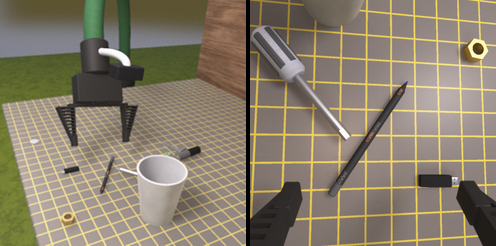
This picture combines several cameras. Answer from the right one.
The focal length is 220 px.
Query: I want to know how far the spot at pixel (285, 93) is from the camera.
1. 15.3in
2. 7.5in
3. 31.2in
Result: 2
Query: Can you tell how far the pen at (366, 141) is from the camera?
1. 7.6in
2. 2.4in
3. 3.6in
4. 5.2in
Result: 1
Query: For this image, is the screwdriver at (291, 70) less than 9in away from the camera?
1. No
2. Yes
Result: 2
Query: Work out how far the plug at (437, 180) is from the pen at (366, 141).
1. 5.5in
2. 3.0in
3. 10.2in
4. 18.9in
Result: 2
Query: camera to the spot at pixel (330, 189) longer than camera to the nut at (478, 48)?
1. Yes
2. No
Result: 2
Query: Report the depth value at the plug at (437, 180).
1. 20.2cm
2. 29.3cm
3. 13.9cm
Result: 1
